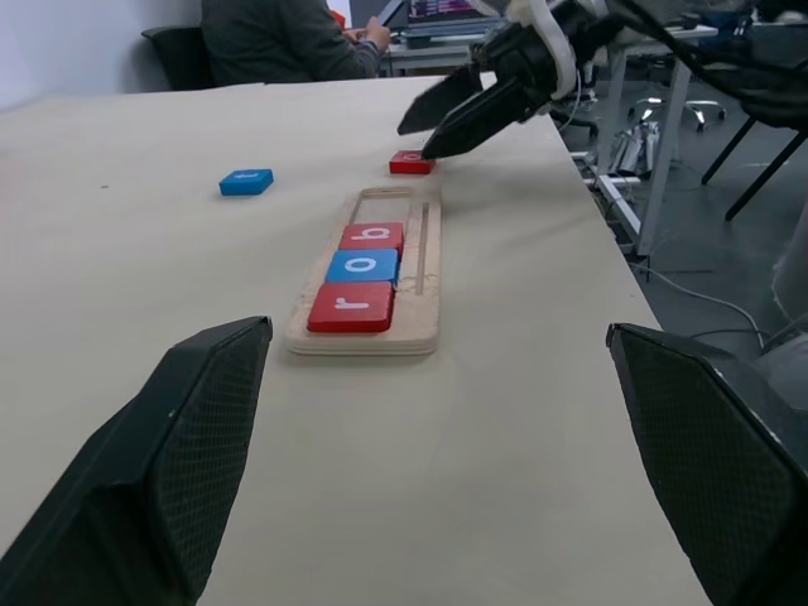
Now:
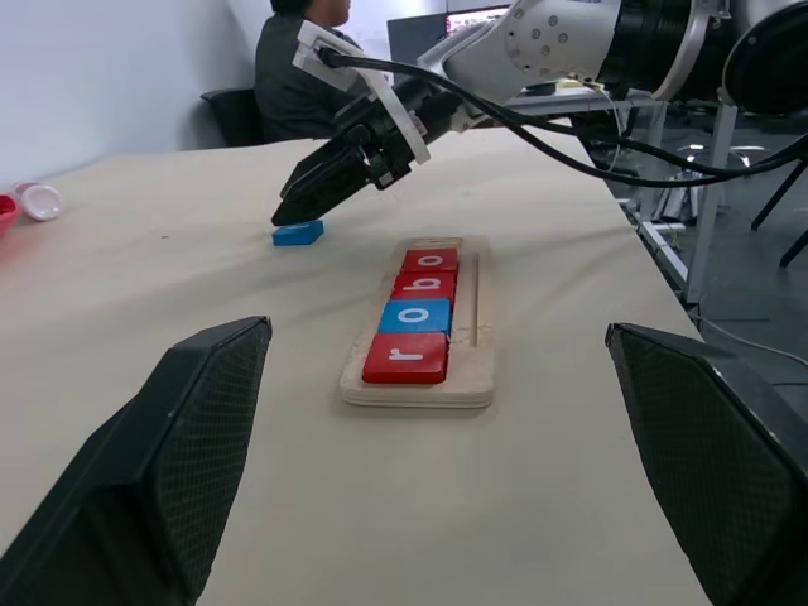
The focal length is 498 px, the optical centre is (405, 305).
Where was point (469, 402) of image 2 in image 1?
[412, 348]
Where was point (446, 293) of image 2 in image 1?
[394, 243]
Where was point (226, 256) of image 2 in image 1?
[171, 206]
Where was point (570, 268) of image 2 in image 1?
[517, 218]
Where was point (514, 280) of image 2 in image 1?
[463, 231]
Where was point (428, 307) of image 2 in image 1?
[376, 256]
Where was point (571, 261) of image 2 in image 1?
[519, 212]
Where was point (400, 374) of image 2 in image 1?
[346, 323]
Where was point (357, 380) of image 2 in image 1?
[303, 330]
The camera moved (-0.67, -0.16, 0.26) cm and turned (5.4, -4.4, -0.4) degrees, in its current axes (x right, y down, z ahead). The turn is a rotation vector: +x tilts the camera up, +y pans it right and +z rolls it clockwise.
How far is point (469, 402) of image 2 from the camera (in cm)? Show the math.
Match in image 1: (412, 348)
Lens distortion: small
Without the rotation = (412, 348) rotated by (-5.4, 4.4, 0.4) degrees = (450, 396)
Shift in x = 450 - 469 = -19 px
Pixels from centre = 450 - 405 = 45 px
Depth = (focal length × move right - pixels from centre × move ahead) / shift = (498 × (-0.67) - 45 × 0.26) / (-19) = (-333.66 - 11.7) / (-19) = -345.36 / (-19) = 18.2 cm
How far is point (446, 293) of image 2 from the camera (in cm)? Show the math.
Match in image 1: (394, 243)
Lens distortion: small
Without the rotation = (394, 243) rotated by (-5.4, 4.4, 0.4) degrees = (433, 290)
Shift in x = 433 - 446 = -13 px
Pixels from centre = 433 - 405 = 28 px
Depth = (focal length × move right - pixels from centre × move ahead) / shift = (498 × (-0.67) - 28 × 0.26) / (-13) = (-333.66 - 7.28) / (-13) = -340.94 / (-13) = 26.2 cm
